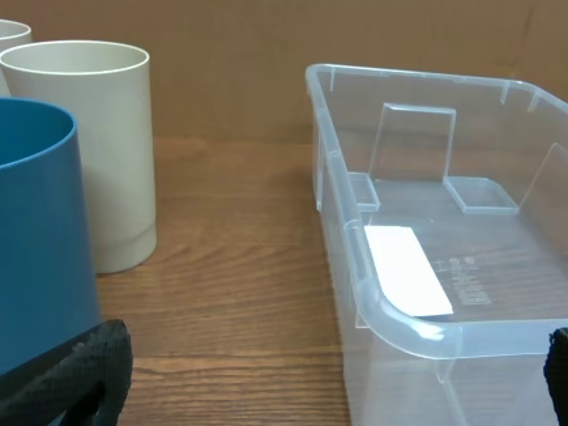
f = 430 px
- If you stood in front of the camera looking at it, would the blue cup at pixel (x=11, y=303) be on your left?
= no
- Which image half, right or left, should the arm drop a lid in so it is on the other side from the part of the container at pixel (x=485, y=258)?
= left
